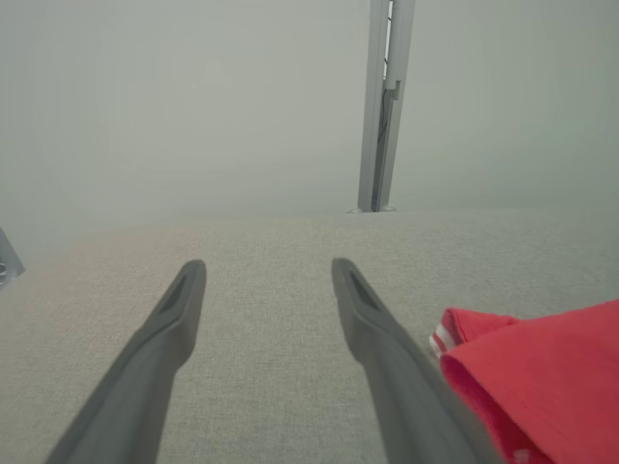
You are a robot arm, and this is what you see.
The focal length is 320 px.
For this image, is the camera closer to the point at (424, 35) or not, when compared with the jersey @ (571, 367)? No
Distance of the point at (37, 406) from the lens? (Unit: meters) 0.189 m
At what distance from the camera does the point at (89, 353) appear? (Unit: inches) 9.0 in
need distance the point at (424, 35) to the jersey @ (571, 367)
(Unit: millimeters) 608 mm
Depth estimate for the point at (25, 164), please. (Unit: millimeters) 679 mm
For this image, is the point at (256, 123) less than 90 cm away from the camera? Yes
